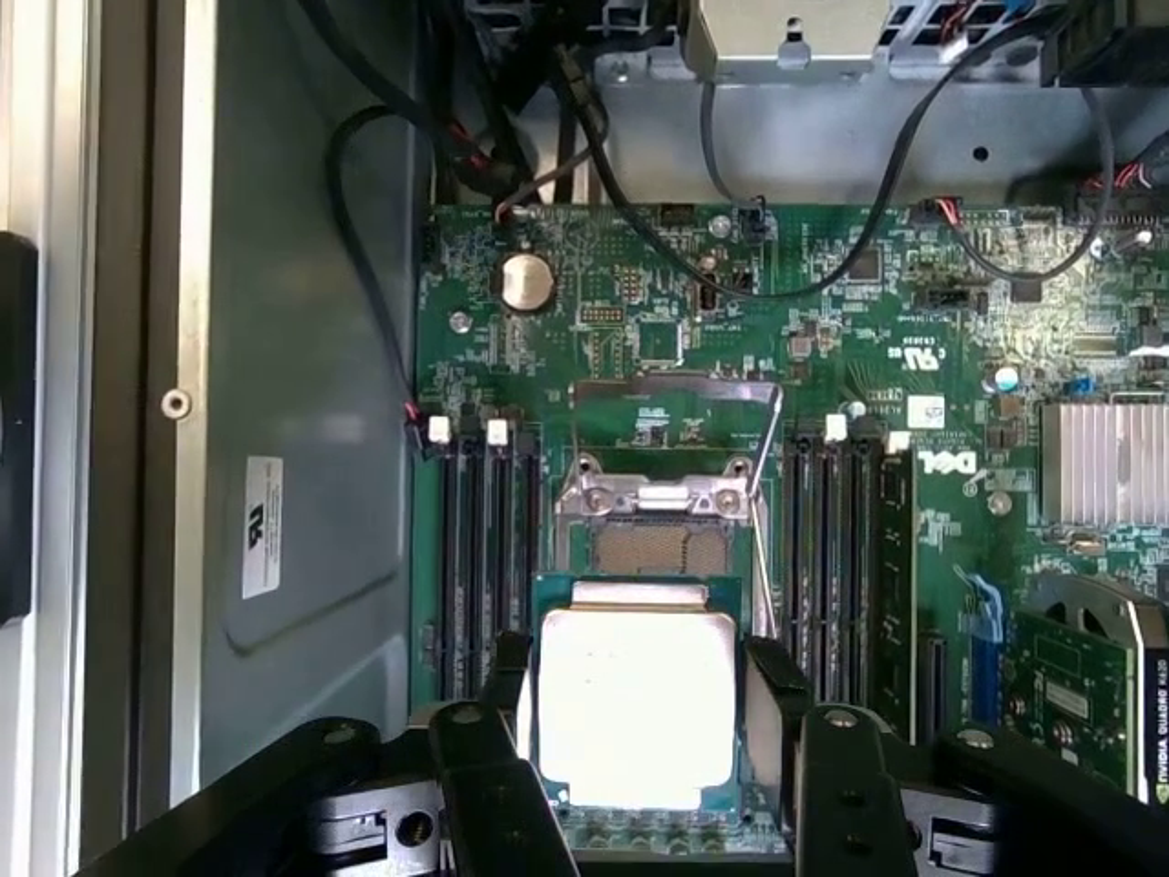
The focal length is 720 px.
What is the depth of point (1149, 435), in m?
0.25
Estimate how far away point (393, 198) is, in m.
0.24
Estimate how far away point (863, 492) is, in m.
0.26
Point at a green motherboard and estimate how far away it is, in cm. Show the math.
Position in the image: (919, 373)
Opposite edges: (789, 643), (796, 207)
Size in the image = √((796 - 789)² + (643 - 207)²) = 436 px
True size ≈ 15.9 cm
Depth = focal length · true size / size in the image = 720 · 15.9 / 436 = 26.3 cm
